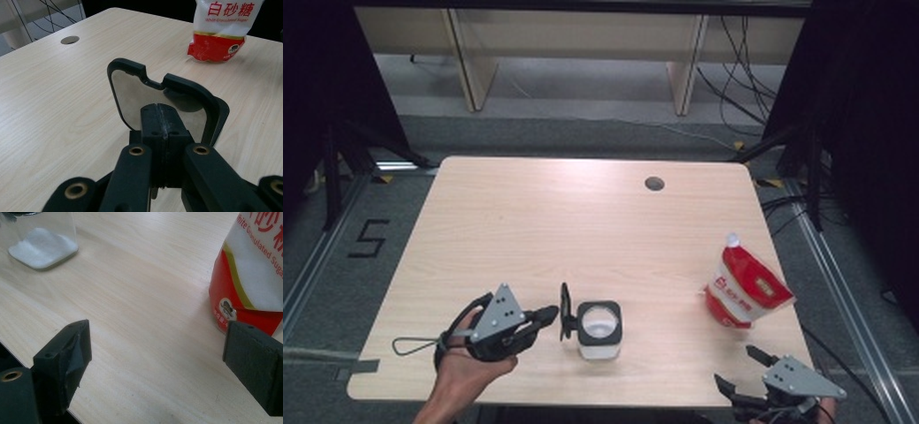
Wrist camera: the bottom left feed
is point (206, 393) nearer to camera compared to the bag located at (271, 269)
True or false?
false
Based on this photo, what's the distance between the bag located at (271, 269) and the container located at (41, 242) in cm?
23.7
Depth ordering question: point (106, 231) in front of the container located at (41, 242) relative to the camera? True or false?
false
